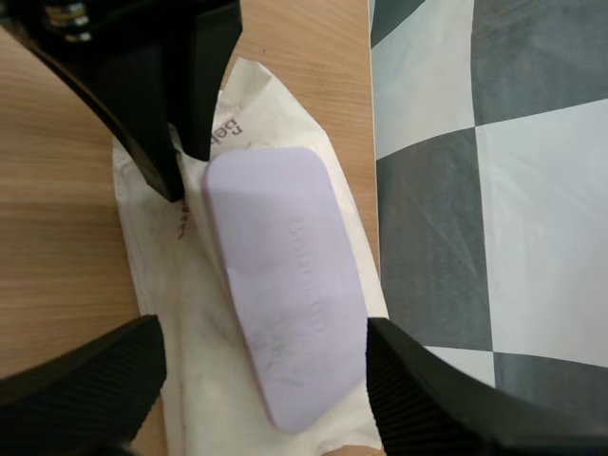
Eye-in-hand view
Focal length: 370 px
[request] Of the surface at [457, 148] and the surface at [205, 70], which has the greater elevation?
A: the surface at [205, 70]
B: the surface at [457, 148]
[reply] A
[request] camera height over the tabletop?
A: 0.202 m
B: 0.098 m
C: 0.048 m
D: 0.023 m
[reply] A
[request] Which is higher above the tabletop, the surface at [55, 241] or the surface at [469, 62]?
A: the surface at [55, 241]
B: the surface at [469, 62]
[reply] B
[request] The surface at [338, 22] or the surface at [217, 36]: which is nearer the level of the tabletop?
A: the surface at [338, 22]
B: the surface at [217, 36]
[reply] A
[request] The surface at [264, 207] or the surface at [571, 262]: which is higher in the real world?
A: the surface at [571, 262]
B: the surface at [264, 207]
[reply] A
